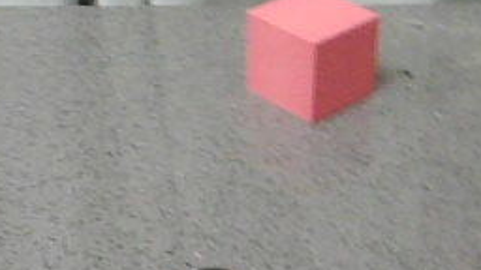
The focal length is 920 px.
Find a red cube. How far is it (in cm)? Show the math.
Location: (312, 40)
Edge pixels: (247, 55), (376, 55)
Apparent span = 376 - 247 = 129 px
Actual span ~ 8.5 cm
Depth = focal length * actual span / apparent span = 920 * 8.5 / 129 = 60.6 cm
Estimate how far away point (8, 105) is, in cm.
62.4
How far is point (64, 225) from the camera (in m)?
0.514
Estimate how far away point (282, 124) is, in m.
0.598
